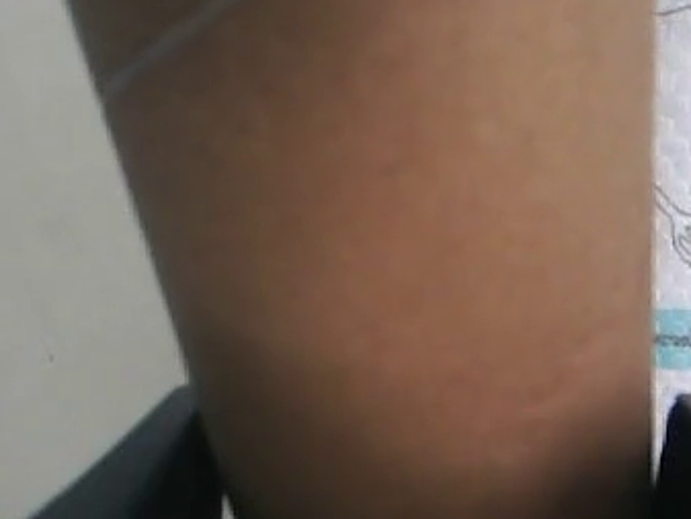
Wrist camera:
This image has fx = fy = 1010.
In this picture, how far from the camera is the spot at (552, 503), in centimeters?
9.3
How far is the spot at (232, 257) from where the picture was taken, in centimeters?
7.9
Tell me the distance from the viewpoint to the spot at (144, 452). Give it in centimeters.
10.1
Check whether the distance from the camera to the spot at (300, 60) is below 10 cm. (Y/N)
Y
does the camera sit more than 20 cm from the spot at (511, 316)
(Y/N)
N
